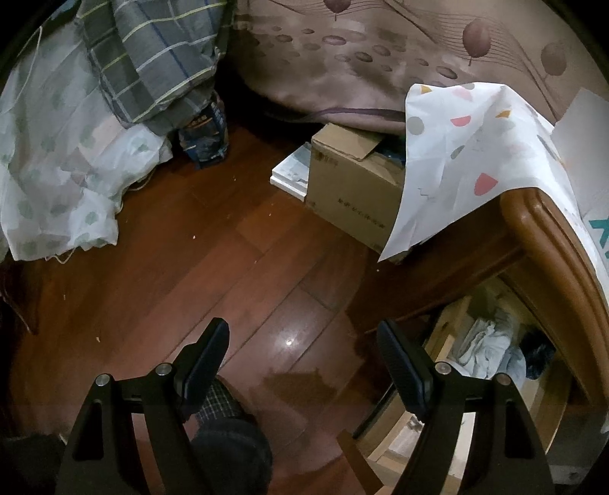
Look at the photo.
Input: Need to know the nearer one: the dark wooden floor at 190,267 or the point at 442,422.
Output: The point at 442,422
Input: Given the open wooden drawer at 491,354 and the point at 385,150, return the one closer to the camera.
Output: The open wooden drawer at 491,354
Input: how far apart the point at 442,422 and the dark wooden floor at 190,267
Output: 614 millimetres
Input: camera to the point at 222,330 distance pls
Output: 101 millimetres
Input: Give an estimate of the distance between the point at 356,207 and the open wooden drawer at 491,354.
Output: 407 millimetres
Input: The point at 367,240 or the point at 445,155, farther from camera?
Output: The point at 367,240
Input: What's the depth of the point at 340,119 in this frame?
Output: 456 millimetres
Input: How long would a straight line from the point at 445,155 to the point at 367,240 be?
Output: 332 millimetres
